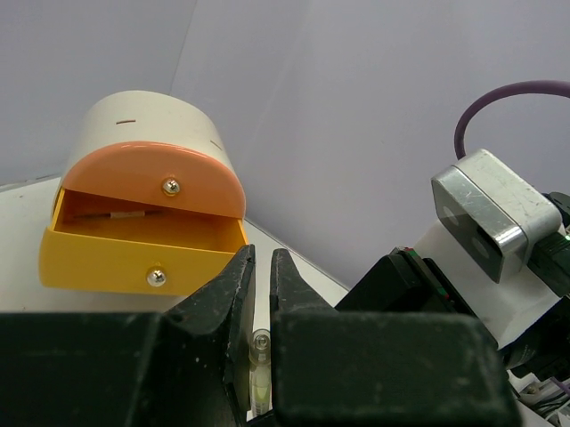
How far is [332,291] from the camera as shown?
73.3 cm

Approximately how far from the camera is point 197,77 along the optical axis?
2.608ft

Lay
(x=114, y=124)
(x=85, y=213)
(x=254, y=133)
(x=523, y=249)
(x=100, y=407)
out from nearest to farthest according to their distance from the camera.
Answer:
(x=100, y=407) → (x=523, y=249) → (x=114, y=124) → (x=85, y=213) → (x=254, y=133)

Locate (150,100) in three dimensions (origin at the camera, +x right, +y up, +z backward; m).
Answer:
(-0.174, 0.159, -0.472)

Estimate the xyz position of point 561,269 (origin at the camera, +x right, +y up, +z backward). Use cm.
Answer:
(9.5, -1.8, -11.6)

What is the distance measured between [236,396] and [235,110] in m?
0.766

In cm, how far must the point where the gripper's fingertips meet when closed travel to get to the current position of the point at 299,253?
69.1

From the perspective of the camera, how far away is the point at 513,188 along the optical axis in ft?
0.420

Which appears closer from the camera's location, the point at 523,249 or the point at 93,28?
the point at 523,249

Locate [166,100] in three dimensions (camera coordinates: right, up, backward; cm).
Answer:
(-15.7, 16.3, -49.0)

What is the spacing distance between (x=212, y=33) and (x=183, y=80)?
12.8 centimetres

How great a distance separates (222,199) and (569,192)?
0.570 m

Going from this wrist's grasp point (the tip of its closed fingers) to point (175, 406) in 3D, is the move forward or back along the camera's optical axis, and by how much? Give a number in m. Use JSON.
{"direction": "back", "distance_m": 0.105}

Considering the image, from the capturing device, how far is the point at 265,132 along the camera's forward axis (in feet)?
2.527

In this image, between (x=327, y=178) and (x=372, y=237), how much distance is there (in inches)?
6.28

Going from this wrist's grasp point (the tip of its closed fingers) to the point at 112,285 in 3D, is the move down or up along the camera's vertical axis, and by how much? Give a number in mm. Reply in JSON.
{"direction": "down", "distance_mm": 59}

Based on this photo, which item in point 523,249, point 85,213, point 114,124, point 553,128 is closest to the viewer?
point 523,249

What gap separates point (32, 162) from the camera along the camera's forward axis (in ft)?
2.062

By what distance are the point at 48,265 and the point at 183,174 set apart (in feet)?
0.549

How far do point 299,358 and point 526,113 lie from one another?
2.255 ft

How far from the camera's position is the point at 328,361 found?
32mm

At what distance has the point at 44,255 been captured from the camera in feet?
1.118

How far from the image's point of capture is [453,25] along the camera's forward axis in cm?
56.1

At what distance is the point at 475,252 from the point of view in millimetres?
147

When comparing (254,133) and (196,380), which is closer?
(196,380)

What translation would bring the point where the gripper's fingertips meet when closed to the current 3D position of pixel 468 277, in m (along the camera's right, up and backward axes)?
(0.091, -0.011, -0.007)

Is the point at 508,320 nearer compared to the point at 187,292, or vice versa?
the point at 508,320
